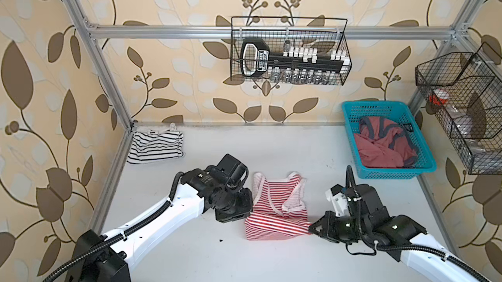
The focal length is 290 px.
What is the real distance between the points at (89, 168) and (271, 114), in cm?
72.5
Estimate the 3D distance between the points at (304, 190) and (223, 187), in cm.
49.7
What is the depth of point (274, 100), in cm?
116.8
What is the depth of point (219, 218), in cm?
73.2
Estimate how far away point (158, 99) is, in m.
1.17
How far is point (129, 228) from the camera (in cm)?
45.7
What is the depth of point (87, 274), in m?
0.46
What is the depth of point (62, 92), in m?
0.85
